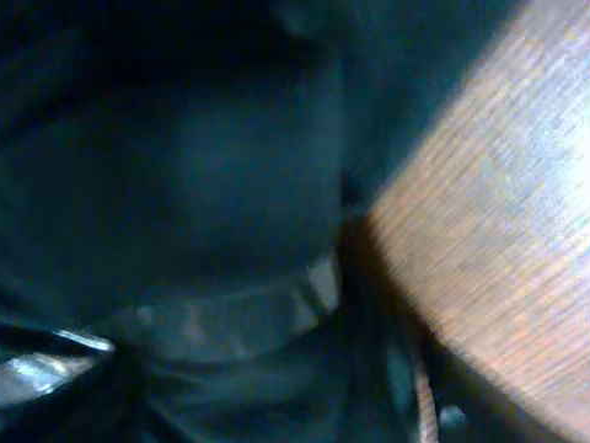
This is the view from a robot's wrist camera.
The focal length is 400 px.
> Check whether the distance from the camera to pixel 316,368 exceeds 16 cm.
No.
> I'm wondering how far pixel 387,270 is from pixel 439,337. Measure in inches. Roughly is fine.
1 in.
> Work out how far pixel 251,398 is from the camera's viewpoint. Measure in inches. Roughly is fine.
3 in.
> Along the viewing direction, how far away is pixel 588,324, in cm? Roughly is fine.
9 cm.
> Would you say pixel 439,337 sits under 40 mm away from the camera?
No.
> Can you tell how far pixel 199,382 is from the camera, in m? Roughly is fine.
0.09 m.
